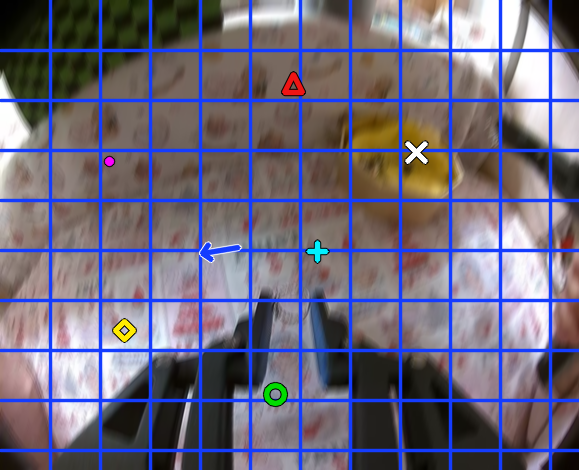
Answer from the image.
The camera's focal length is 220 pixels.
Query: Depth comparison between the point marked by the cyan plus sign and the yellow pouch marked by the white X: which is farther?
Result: the yellow pouch marked by the white X
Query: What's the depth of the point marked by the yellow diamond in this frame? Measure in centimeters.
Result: 13.2cm
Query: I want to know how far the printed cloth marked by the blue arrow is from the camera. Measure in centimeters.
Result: 16.9cm
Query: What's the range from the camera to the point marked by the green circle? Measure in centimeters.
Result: 11.9cm
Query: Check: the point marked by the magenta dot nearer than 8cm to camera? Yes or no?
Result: no
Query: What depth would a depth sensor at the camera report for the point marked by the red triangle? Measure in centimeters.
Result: 15.7cm
